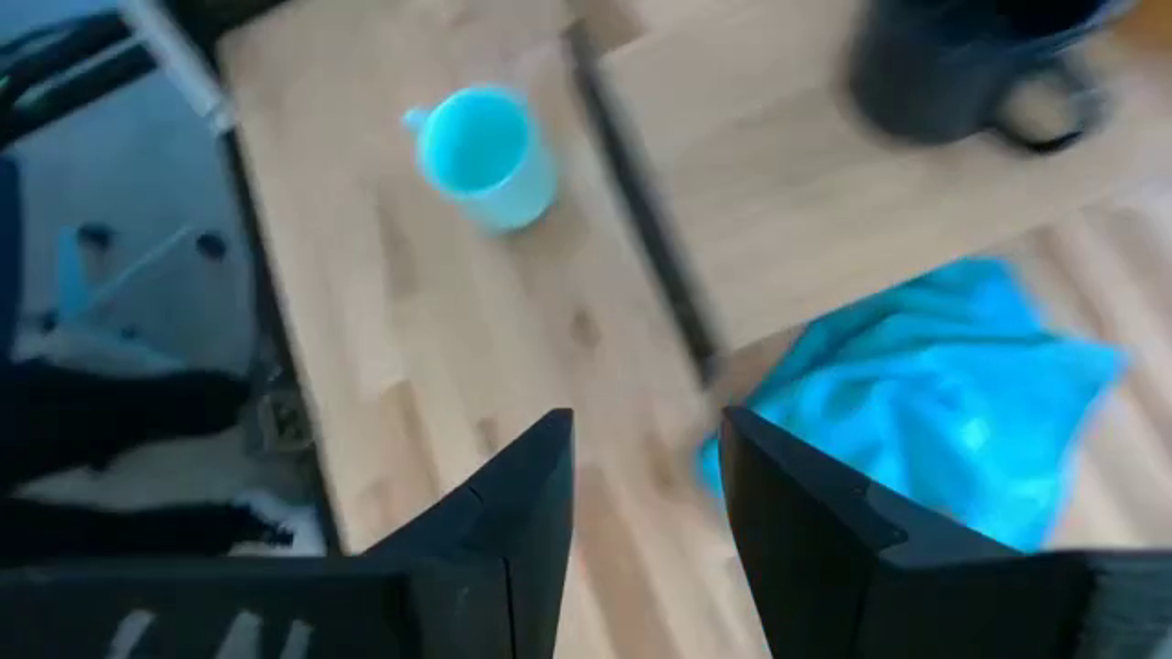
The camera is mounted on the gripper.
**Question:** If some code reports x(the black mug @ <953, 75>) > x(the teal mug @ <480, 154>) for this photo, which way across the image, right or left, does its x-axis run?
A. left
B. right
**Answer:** B

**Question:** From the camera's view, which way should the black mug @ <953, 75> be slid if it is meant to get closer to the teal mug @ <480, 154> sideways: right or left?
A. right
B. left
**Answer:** B

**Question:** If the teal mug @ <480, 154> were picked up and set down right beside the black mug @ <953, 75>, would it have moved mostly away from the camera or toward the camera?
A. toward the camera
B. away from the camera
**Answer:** A

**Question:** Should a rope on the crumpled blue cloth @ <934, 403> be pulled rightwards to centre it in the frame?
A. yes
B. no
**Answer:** B

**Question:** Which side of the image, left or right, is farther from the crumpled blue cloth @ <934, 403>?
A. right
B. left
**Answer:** B

